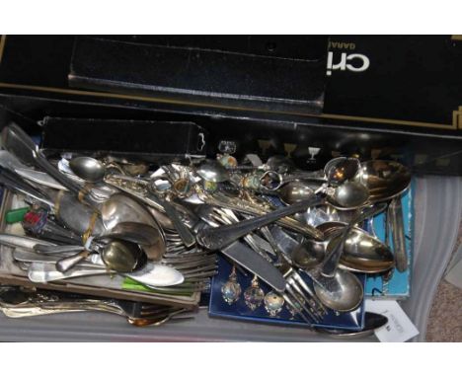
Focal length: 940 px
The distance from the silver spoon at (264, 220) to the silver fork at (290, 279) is 7.3 centimetres.
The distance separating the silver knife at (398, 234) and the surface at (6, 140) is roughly 41.2 centimetres.
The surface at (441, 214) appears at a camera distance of 102.6 centimetres.
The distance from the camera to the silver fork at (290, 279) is 95.0 centimetres.
